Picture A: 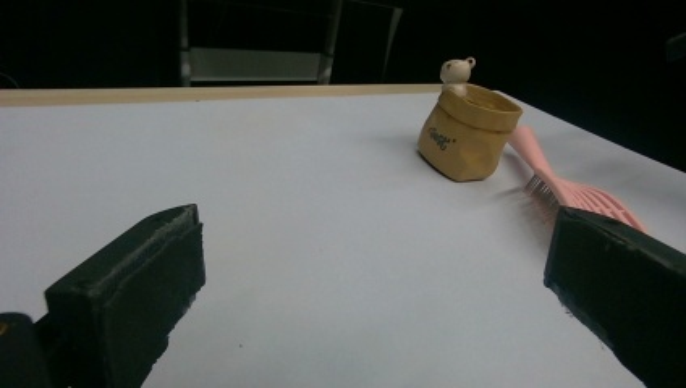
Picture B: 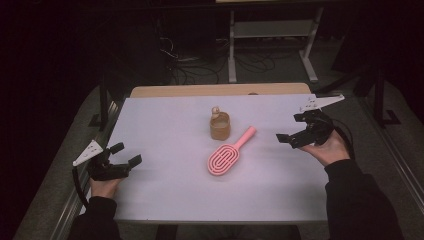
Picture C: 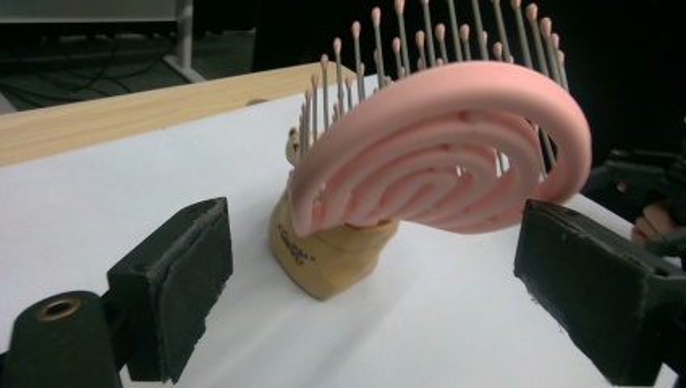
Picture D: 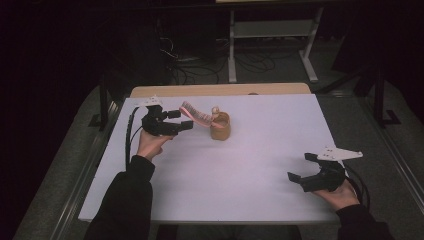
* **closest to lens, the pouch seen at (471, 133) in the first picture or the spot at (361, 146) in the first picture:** the pouch seen at (471, 133) in the first picture
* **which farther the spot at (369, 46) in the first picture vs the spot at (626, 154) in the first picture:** the spot at (369, 46) in the first picture
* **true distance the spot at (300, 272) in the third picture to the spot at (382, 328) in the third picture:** 70mm
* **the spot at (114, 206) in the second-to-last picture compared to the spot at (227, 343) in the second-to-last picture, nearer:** the spot at (227, 343) in the second-to-last picture
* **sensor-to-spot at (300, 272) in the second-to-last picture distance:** 236mm
